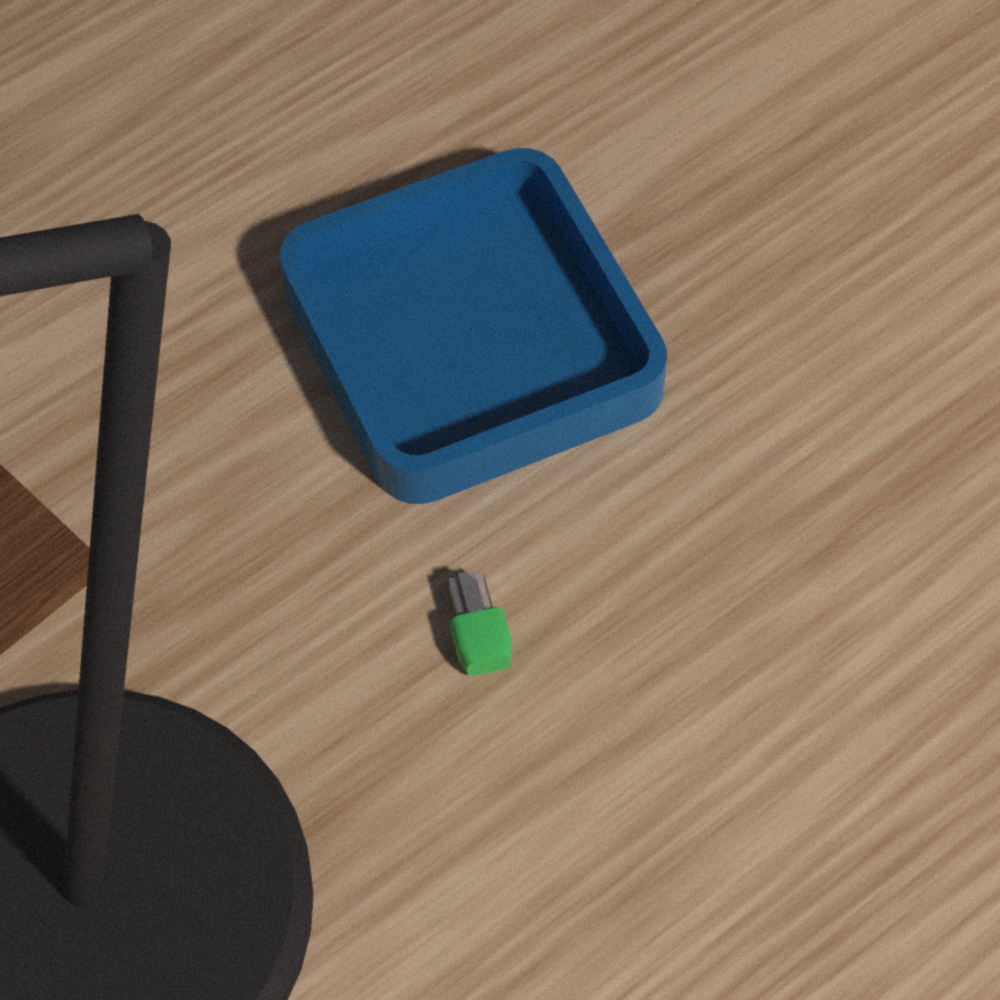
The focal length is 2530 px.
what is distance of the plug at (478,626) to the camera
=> 81.0 cm.
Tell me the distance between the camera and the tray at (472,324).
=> 88.2 cm.
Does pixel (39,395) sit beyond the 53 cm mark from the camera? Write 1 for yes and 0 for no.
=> 1
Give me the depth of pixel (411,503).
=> 84.8 cm.
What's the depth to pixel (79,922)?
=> 75.2 cm.
